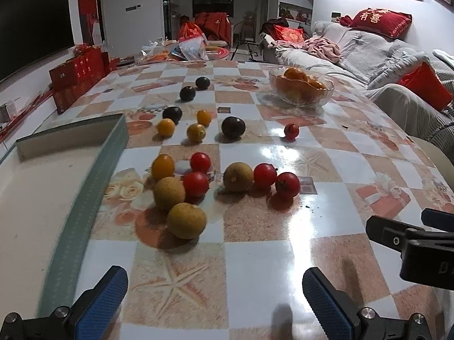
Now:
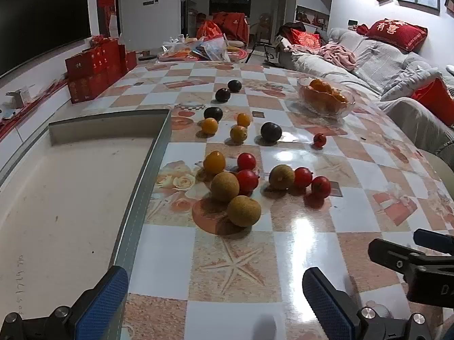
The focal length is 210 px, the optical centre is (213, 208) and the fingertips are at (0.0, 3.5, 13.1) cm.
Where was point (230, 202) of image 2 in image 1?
[170, 211]
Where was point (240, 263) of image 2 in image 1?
[181, 281]
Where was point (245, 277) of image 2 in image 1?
[185, 298]
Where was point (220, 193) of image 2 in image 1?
[160, 201]
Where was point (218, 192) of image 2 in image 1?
[158, 200]
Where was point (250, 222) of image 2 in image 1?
[192, 233]
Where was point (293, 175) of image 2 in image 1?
[251, 173]
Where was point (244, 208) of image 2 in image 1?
[182, 217]
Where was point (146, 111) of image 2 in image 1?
[102, 118]
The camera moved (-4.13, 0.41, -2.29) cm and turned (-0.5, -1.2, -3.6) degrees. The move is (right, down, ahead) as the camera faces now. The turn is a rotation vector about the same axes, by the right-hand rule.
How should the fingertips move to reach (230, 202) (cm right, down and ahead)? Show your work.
Match in image 1: (170, 211)
Lens distortion: small
With the camera's turn undone = (170, 211) rotated by (0.5, 1.2, 3.6) degrees = (175, 207)
Parallax in x = 175 - 230 = -55 px
Pixels from centre = 175 - 213 = -38 px
Depth = (focal length · move right - pixels from centre · move ahead) / parallax = (210 · (-4.13) - (-38) · (-2.29)) / (-55) = (-867.3 - 87.02) / (-55) = -954.32 / (-55) = 17.4 cm
Right of the camera = (x - centre x) · depth / focal length = (230 - 213) · 17.4 / 210 = 1.4 cm
Down from the camera = (y - centre y) · depth / focal length = (202 - 208) · 17.4 / 210 = -0.5 cm
From the fingertips = (right, down, depth) - fingertips = (1.4, -0.5, 17.4) - (0.0, 3.5, 13.1) = (1.4, -4.0, 4.3) cm
Between the fingers? no
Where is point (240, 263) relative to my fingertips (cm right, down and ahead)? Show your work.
Match in image 1: (181, 281)
Lens distortion: small
With the camera's turn undone = (181, 281) rotated by (0.5, 1.2, 3.6) degrees = (181, 277)
Parallax in x = 181 - 240 = -59 px
Pixels from centre = 181 - 213 = -32 px
Depth = (focal length · move right - pixels from centre · move ahead) / parallax = (210 · (-4.13) - (-32) · (-2.29)) / (-59) = (-867.3 - 73.28) / (-59) = -940.58 / (-59) = 15.9 cm
Right of the camera = (x - centre x) · depth / focal length = (240 - 213) · 15.9 / 210 = 2.0 cm
Down from the camera = (y - centre y) · depth / focal length = (263 - 208) · 15.9 / 210 = 4.2 cm
From the fingertips = (right, down, depth) - fingertips = (2.0, 4.2, 15.9) - (0.0, 3.5, 13.1) = (2.0, 0.7, 2.8) cm
Between the fingers? no
